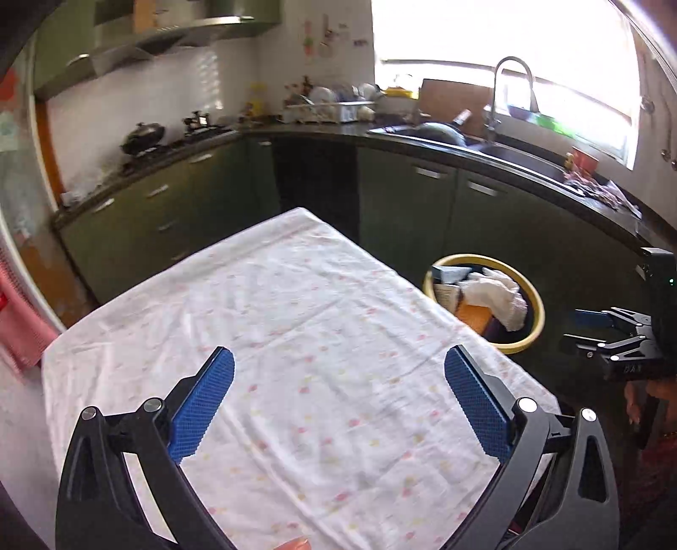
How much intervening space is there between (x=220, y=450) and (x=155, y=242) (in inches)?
57.27

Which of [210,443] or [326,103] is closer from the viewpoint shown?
[210,443]

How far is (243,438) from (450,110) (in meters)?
1.35

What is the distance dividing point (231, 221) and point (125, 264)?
75.1 centimetres

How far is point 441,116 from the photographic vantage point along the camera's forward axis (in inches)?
38.41

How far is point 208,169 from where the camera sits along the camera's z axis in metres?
1.29

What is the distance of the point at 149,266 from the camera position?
4.158ft

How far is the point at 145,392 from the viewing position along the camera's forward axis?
23.0 cm

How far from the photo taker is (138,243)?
1.16 m

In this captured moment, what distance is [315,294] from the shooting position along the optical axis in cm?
34.9

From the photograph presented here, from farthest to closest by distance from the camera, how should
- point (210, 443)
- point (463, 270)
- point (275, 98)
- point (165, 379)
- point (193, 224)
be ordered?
point (275, 98)
point (193, 224)
point (463, 270)
point (165, 379)
point (210, 443)

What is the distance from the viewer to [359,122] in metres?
1.14

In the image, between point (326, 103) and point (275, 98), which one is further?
point (275, 98)

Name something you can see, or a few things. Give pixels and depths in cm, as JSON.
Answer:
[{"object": "tap", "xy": [496, 92], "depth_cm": 69.0}, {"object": "floral tablecloth", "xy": [295, 317], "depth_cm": 31.9}, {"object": "bin", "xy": [538, 305], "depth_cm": 35.6}, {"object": "wok", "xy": [141, 135], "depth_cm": 99.0}]

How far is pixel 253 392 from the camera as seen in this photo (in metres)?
0.24

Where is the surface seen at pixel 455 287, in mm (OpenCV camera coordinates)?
(207, 14, 413)

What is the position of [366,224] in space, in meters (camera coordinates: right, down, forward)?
(0.130, -0.233, 1.074)

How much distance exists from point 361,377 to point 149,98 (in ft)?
6.76
